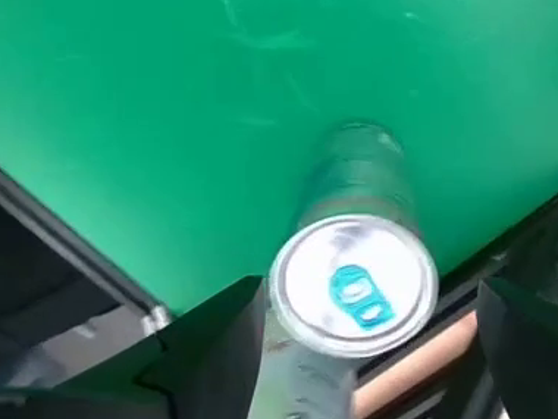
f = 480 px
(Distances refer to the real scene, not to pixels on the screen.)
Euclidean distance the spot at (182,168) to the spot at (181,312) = 103 mm
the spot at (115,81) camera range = 277 mm
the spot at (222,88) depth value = 269 mm
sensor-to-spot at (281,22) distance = 251 mm
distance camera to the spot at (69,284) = 377 mm
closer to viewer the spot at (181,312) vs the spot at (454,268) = the spot at (454,268)
